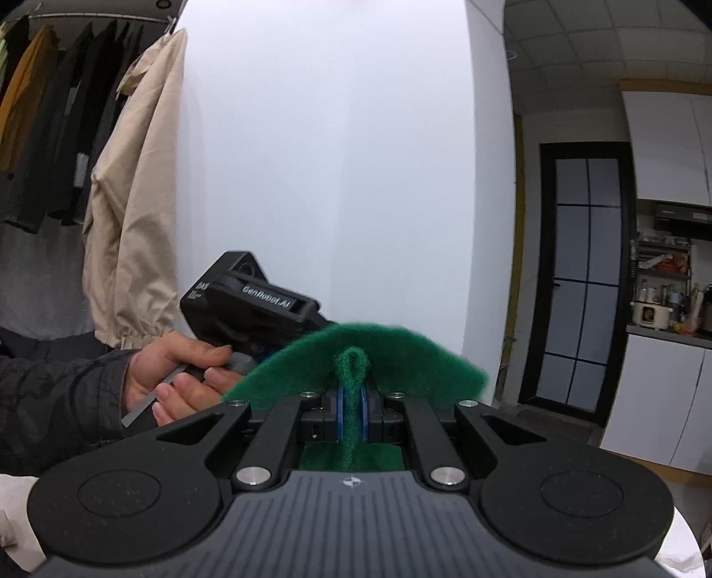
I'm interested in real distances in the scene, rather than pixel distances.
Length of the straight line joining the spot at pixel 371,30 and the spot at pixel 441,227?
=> My estimate is 64.8cm.
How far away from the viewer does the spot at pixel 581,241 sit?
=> It's roughly 158.8cm from the lens.
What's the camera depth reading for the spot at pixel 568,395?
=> It's 167.3cm away.
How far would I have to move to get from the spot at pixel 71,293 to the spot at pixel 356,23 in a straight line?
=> Best guess: 167.0cm.
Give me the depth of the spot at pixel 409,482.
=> Depth: 5.3cm.
